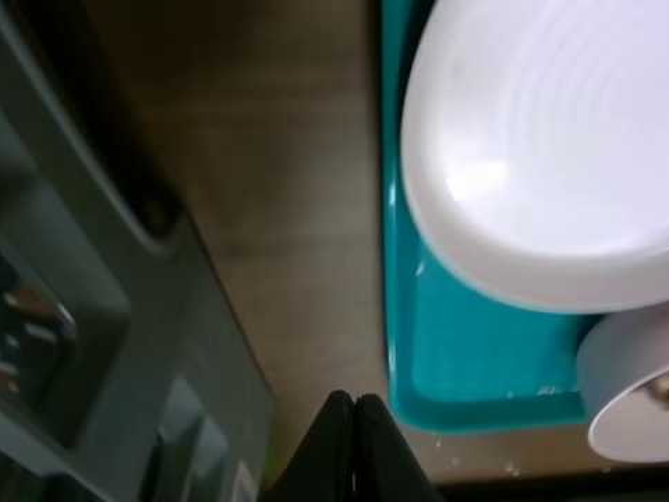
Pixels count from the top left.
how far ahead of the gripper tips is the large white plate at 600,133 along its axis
Around 9.8 cm forward.
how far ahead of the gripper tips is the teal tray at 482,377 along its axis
Around 14.6 cm forward.
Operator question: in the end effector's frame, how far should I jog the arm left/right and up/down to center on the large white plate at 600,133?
You'd move 9.1 cm to the right and 3.9 cm up.
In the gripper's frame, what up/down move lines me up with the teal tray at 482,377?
The gripper's vertical error to the teal tray at 482,377, expressed in its own frame, is 12.0 cm down.
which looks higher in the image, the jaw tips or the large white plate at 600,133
In the image, the large white plate at 600,133 appears higher than the jaw tips.
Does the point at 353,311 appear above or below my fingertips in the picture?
In the picture, the point at 353,311 is above the fingertips.
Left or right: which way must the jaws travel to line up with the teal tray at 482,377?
Right!
